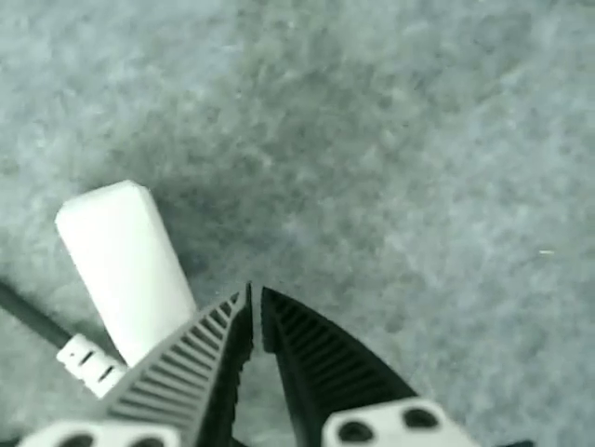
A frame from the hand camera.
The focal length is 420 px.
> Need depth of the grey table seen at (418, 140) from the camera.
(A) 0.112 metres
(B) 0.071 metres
A
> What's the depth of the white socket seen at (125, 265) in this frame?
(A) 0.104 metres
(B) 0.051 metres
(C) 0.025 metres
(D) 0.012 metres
A
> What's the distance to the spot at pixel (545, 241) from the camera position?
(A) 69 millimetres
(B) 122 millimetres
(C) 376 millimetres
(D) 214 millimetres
B
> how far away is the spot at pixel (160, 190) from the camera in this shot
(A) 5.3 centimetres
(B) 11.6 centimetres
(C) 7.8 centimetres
B
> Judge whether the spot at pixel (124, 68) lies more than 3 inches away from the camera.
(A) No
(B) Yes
B
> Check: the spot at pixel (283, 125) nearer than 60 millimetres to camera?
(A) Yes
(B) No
B
